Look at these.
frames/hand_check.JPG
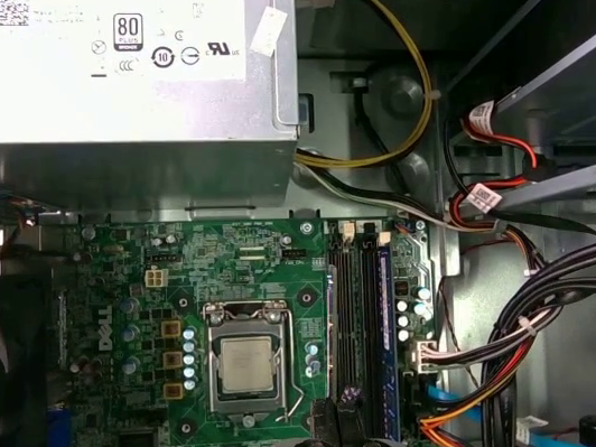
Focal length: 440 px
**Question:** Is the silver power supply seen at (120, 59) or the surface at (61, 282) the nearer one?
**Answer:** The silver power supply seen at (120, 59).

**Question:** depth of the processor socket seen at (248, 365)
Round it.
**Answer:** 10 inches.

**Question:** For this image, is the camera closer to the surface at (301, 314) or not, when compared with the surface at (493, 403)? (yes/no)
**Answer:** No.

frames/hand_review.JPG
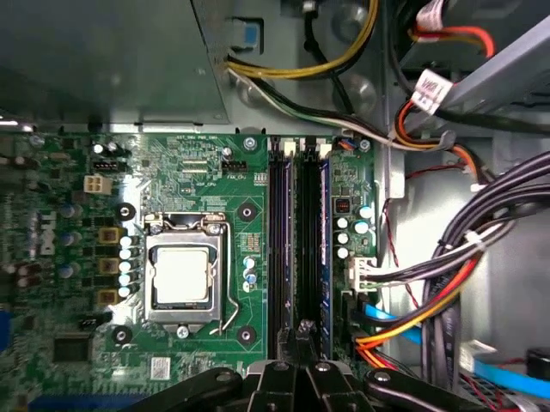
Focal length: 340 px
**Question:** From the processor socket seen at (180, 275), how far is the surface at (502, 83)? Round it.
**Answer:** 7 inches.

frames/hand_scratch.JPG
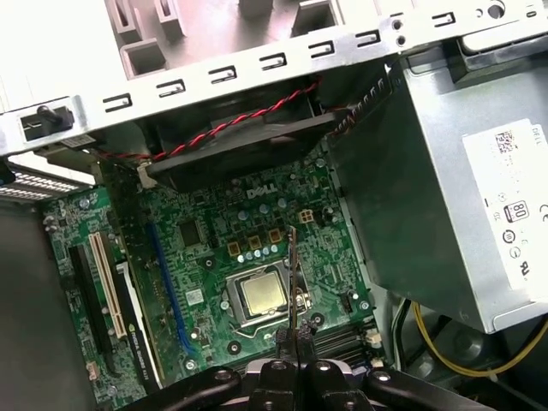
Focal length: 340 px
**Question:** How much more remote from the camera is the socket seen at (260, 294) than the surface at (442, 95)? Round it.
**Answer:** 5 inches.

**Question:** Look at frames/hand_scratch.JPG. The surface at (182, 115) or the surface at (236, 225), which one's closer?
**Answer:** The surface at (182, 115).

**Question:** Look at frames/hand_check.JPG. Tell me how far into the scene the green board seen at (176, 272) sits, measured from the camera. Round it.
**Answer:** 11 inches.

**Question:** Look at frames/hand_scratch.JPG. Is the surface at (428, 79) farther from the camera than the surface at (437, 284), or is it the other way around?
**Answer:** The surface at (437, 284).

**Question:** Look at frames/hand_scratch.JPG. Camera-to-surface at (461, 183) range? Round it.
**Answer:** 6 inches.

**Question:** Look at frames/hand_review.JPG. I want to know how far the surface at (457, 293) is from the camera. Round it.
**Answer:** 6 inches.

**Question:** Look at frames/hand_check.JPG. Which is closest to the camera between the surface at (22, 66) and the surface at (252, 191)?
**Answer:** The surface at (22, 66).

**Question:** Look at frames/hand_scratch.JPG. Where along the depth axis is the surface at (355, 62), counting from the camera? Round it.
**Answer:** 6 inches.

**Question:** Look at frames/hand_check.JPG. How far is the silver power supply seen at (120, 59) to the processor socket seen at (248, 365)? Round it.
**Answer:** 7 inches.

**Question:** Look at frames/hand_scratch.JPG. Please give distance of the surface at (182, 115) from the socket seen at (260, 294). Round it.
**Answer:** 7 inches.

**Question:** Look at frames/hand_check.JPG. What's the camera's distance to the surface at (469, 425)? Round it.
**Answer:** 10 inches.

